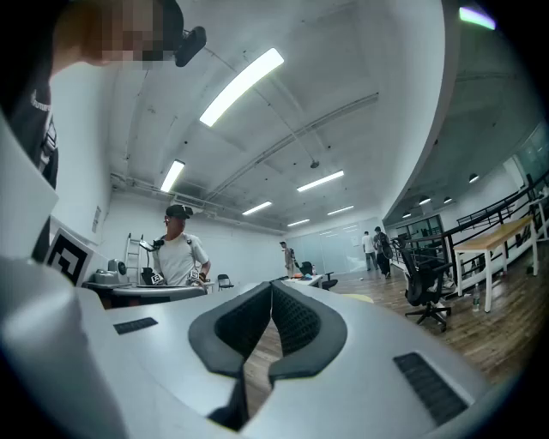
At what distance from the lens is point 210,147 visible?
2.39 m

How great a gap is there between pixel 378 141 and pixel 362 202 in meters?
3.82

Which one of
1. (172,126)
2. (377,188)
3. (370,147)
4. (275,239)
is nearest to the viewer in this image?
(172,126)

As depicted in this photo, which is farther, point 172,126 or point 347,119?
point 347,119

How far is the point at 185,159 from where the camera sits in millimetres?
2519

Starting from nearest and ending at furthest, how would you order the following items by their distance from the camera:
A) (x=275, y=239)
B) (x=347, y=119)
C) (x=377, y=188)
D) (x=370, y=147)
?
(x=347, y=119) < (x=370, y=147) < (x=377, y=188) < (x=275, y=239)

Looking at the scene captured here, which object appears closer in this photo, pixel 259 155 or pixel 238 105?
pixel 238 105

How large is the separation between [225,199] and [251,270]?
3289 mm

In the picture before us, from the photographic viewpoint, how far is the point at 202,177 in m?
3.27

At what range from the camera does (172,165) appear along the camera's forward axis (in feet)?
6.22

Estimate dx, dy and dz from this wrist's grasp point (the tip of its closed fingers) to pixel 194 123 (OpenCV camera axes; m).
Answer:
(-1.362, -1.721, 1.670)

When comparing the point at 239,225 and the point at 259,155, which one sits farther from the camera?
the point at 239,225

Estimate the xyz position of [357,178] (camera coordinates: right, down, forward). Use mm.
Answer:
(3359, -1540, 4478)

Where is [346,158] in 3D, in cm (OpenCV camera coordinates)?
(222.9, -177.7, 335.8)

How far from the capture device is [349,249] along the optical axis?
557.6cm

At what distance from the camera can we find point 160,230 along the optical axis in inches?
128.15

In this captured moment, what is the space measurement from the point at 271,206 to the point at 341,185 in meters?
3.32

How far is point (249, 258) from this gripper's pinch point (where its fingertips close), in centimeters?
588.1

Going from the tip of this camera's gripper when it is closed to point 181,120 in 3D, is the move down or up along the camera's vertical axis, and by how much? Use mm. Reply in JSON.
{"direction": "up", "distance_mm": 1711}

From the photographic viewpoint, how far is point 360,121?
214.3 centimetres

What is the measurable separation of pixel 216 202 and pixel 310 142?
401.6 cm

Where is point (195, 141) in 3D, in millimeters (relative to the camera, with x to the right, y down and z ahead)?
(-1542, -1537, 2152)

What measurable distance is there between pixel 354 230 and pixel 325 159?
13.216ft

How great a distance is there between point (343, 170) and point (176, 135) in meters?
4.70

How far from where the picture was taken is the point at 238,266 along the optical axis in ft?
16.66

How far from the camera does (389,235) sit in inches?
209.51

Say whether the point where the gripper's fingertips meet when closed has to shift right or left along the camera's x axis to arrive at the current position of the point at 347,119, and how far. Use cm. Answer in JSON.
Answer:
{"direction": "right", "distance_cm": 162.7}
